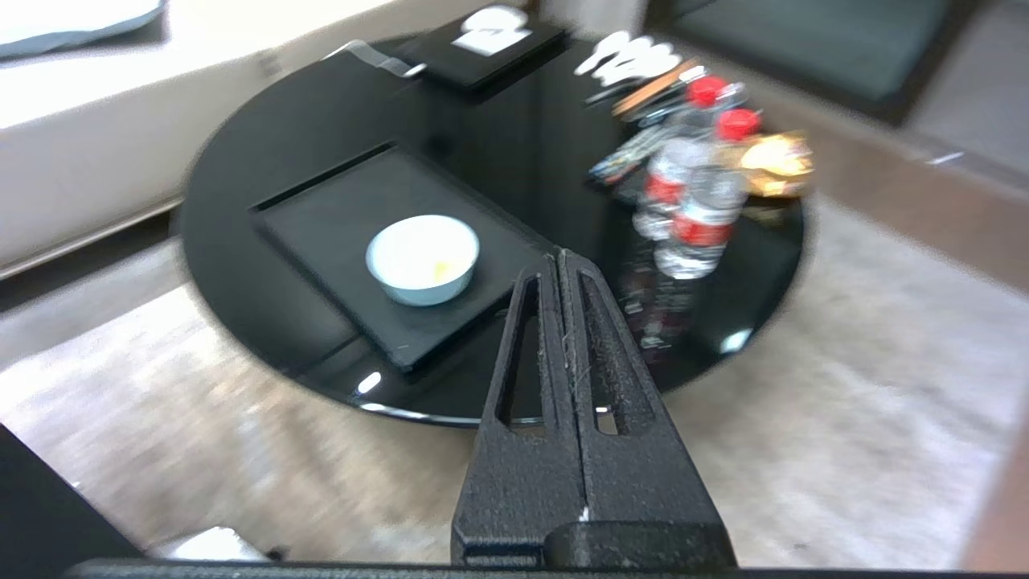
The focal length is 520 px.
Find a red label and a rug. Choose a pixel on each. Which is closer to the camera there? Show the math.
Red label: at (698, 234), depth ≈ 58.9 cm
Rug: at (848, 427), depth ≈ 97.8 cm
Comparison: 58.9 < 97.8
Closer: red label
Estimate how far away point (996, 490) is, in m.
0.91
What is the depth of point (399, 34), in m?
1.40
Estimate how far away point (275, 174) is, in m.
0.78
